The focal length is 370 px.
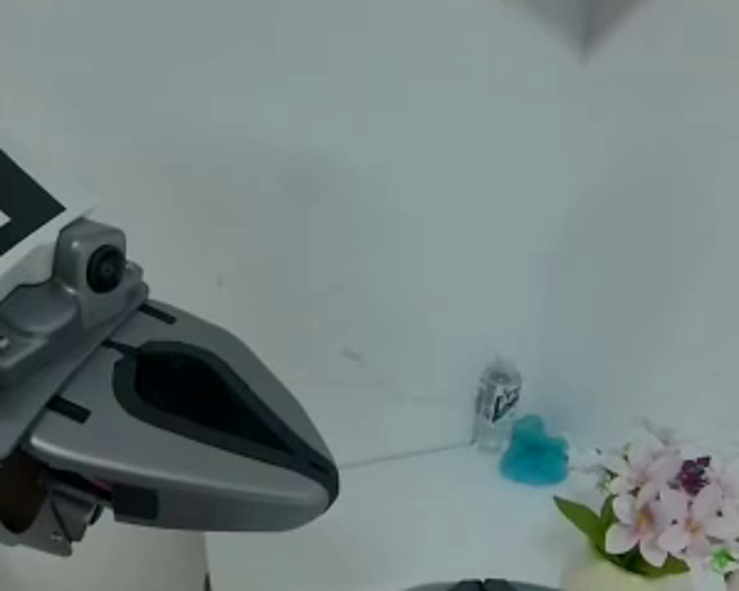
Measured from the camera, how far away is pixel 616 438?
48.7 centimetres

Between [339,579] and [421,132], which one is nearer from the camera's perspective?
[339,579]

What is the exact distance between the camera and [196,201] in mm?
458

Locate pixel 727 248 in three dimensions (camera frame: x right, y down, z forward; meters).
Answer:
(0.465, -0.100, 0.368)

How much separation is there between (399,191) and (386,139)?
7.1 cm

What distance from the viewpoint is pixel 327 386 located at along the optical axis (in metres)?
0.533

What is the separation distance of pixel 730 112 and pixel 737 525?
0.553 meters

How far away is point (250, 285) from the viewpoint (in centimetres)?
48.8

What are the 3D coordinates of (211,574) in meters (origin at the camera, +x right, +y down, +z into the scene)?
(-0.179, 0.261, 0.313)

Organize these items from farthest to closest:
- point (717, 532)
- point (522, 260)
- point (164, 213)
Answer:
point (522, 260), point (164, 213), point (717, 532)

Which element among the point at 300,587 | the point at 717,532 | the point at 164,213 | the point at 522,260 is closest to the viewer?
the point at 717,532

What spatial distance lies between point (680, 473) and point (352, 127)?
53.7cm

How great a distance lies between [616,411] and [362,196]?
0.513 m

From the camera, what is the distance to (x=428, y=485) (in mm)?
492

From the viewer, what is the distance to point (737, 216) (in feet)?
1.175

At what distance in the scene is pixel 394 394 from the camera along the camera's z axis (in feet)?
1.870

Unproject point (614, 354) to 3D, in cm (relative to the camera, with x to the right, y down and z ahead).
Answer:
(39.2, 8.0, 51.5)

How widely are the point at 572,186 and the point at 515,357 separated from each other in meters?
0.336

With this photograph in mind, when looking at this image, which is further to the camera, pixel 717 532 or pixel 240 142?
pixel 240 142

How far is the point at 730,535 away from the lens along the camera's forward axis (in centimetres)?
14.5

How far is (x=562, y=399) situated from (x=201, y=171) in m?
0.653

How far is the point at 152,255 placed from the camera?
0.448 meters

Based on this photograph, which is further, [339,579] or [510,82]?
[510,82]
